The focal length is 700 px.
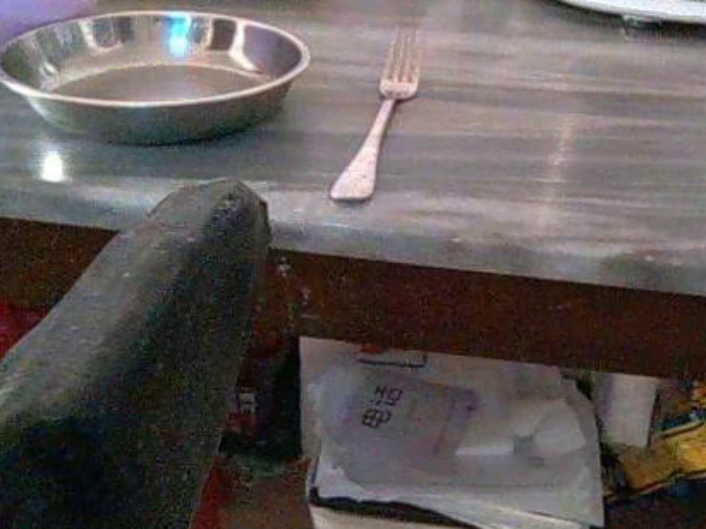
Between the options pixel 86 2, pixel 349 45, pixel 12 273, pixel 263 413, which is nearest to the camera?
pixel 12 273

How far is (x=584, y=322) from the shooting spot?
0.999 ft

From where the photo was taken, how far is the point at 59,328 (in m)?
0.07

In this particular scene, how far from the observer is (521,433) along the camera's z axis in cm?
79.5

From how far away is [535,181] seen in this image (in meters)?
0.33

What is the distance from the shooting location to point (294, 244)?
30.1cm

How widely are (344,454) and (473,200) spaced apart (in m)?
0.53

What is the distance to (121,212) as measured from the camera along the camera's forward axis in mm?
308

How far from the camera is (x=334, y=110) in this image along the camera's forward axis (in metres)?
0.39

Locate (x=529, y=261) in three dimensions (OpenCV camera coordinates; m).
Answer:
(0.074, -0.001, 0.288)

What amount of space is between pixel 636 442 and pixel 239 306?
32.65 inches

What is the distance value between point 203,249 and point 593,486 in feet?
2.47

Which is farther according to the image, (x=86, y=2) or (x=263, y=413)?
(x=263, y=413)

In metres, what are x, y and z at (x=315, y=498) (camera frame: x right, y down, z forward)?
(-0.037, 0.246, 0.772)

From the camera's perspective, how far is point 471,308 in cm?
30.9

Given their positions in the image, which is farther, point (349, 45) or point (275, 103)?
point (349, 45)

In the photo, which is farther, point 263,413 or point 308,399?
point 263,413

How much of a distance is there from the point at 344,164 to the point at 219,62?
12.5 cm

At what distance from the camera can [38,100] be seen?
1.081ft

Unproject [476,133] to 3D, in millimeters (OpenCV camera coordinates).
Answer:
(67, -71, 370)

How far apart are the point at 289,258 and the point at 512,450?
0.55m

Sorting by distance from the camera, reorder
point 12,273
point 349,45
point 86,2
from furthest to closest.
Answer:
point 349,45 > point 86,2 > point 12,273

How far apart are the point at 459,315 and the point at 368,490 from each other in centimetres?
47.8
